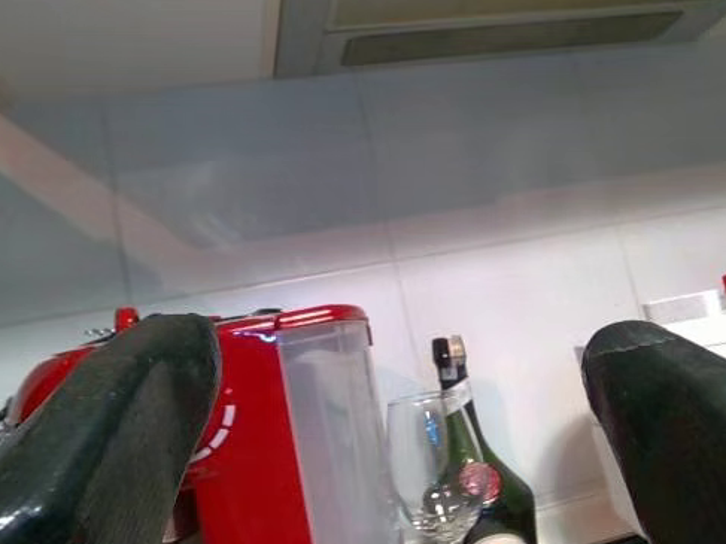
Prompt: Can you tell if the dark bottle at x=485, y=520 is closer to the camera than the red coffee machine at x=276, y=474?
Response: No.

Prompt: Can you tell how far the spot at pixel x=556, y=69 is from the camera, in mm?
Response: Around 817 millimeters.

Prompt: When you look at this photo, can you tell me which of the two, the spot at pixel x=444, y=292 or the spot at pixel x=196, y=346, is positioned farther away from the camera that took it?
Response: The more distant is the spot at pixel x=444, y=292.

